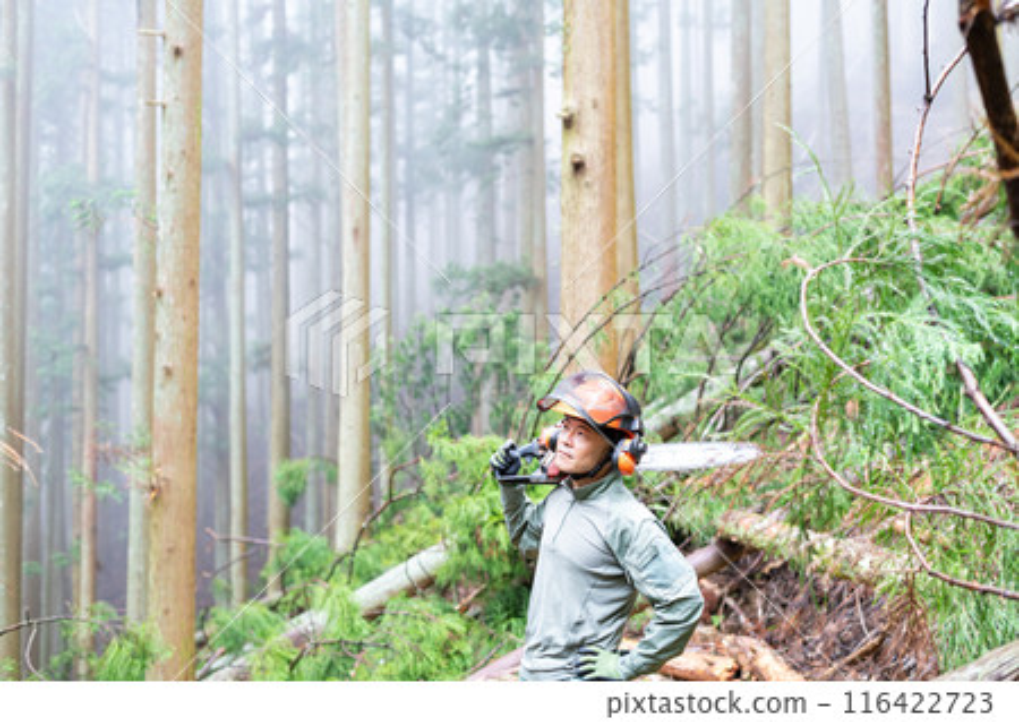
* **the forestry worker real width:** 0.43m
* **length of the orange safety helmet:** 0.27m
* **the forestry worker depth estimate:** 3.95m
